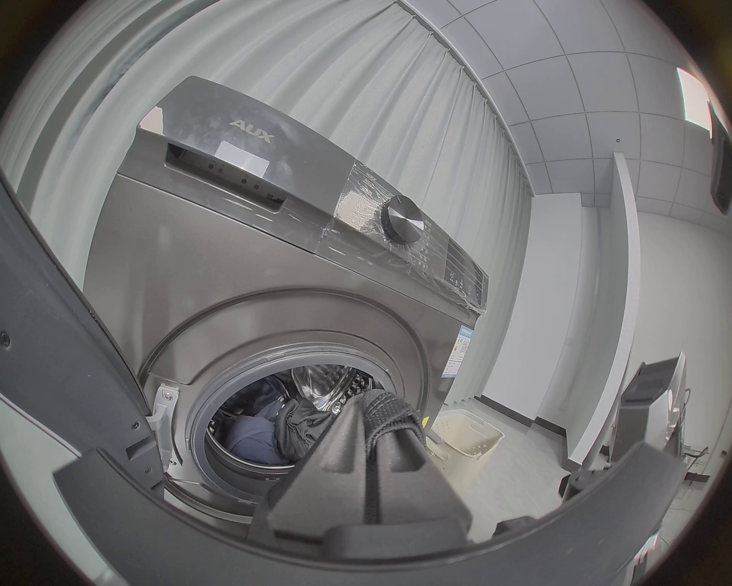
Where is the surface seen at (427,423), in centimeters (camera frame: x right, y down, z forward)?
(13.8, 28.6, 37.2)

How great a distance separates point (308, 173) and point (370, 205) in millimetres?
74

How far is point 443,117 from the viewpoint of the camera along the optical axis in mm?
995

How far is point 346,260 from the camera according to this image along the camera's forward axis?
0.204 metres

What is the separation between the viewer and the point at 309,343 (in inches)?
8.29

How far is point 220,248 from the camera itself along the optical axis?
0.143 meters

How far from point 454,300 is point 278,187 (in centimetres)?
30.2

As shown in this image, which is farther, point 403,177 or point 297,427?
point 403,177

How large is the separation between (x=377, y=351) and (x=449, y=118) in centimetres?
160.0

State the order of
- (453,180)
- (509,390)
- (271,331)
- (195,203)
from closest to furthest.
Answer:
(195,203), (271,331), (453,180), (509,390)

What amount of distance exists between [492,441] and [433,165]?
1.458 m

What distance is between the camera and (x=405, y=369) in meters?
0.304

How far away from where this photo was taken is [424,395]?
0.342m

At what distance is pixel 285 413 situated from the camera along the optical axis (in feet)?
1.291

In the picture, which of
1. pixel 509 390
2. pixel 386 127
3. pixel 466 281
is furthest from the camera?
pixel 509 390

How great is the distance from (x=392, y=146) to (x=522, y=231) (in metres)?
2.200

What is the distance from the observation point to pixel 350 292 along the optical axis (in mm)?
216

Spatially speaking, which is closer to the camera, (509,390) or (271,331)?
(271,331)

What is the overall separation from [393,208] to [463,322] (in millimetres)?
262

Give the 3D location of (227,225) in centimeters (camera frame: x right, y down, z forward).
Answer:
(-11.6, -5.6, 14.2)

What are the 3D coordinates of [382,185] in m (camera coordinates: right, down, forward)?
(0.022, -0.129, 0.220)

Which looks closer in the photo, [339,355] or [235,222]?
[235,222]

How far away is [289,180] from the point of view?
155mm
